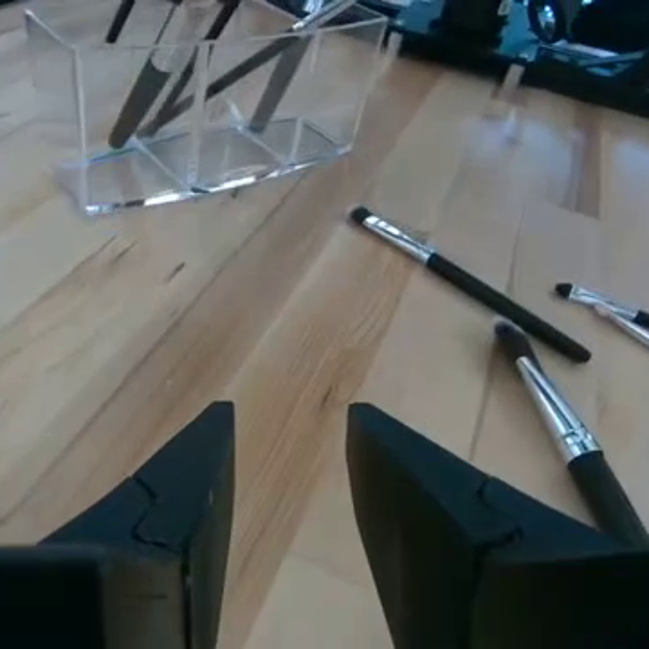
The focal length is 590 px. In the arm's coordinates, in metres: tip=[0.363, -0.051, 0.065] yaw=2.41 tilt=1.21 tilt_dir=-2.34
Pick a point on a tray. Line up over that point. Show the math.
Tray: at (170, 166)
Spot straight below the gripper: (246, 627)
Offset right in the picture ≈ -0.044 m
Offset up in the picture ≈ 0.242 m
Picture right, in the arm's axes = (cos(yaw), sin(yaw)) = (cos(2.41), sin(2.41)) = (-0.744, 0.668)
Picture up, in the arm's axes = (-sin(yaw), cos(yaw)) = (-0.668, -0.744)
Move = offset right × picture right + offset up × picture up = -0.044 × (-0.744, 0.668) + 0.242 × (-0.668, -0.744) = (-0.129, -0.209) m
Goal = tip + move = (0.363, -0.051) + (-0.129, -0.209) = (0.234, -0.260) m
Length of the move = √((-0.129)² + (-0.209)²) = 0.246 m
Lined up to begin with (within 0.02 m)? 0.246 ≥ 0.02, so no
